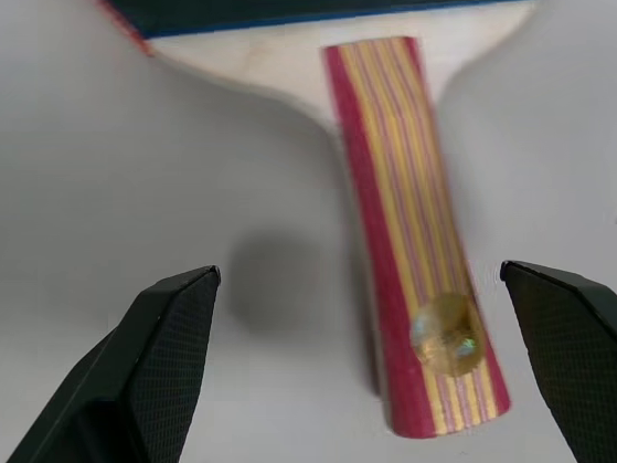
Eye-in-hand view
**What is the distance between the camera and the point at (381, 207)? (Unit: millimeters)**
Roughly 106 mm from the viewpoint.

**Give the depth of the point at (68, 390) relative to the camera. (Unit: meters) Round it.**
I'd say 0.06 m.

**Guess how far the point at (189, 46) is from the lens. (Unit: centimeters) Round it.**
Depth: 11 cm.

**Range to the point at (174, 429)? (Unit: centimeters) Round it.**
Maybe 7 cm.

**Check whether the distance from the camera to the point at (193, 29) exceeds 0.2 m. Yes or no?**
no

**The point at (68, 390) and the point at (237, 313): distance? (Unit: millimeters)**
Estimated: 56 mm.

